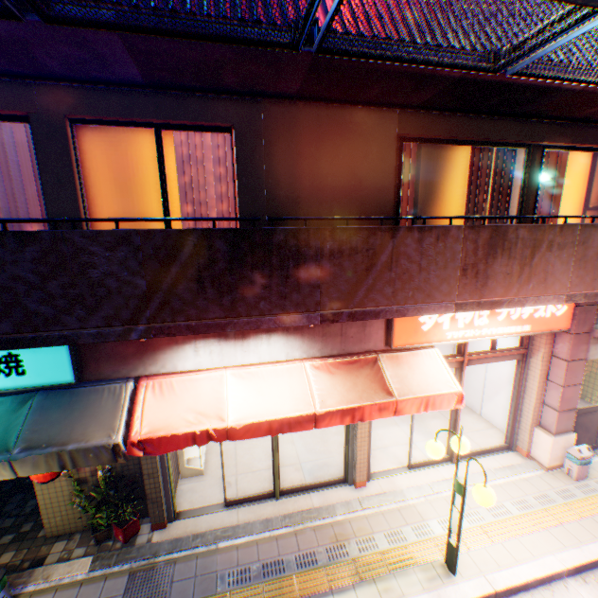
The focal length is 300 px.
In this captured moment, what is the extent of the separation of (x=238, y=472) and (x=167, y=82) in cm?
743

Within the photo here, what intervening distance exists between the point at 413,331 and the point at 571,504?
4.87 meters

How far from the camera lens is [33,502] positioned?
246 inches

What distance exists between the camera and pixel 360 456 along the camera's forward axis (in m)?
6.26

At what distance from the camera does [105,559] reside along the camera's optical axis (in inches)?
200

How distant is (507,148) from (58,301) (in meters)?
7.38

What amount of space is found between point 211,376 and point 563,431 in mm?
7755

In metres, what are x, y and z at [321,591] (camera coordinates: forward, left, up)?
(4.61, -0.34, -4.46)

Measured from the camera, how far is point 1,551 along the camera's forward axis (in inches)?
209

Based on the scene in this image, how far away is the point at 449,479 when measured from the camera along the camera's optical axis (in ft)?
21.6

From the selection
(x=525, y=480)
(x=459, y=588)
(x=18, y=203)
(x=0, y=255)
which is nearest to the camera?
(x=0, y=255)

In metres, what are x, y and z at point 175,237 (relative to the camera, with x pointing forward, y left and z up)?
(3.31, 1.35, 0.67)

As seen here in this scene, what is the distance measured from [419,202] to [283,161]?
294cm

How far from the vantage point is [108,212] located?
4659 millimetres

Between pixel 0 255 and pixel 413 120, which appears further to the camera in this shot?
pixel 413 120

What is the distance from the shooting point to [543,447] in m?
6.85

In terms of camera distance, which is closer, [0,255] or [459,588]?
[0,255]

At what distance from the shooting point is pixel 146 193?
4722 mm

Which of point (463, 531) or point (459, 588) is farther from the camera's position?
point (463, 531)

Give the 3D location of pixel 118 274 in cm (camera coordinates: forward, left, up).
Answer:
(326, 194, 26)

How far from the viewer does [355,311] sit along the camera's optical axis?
400 centimetres

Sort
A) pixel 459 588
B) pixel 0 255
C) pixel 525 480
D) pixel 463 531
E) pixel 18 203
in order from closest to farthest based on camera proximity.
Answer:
pixel 0 255
pixel 18 203
pixel 459 588
pixel 463 531
pixel 525 480

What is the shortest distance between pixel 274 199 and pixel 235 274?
5.89 feet
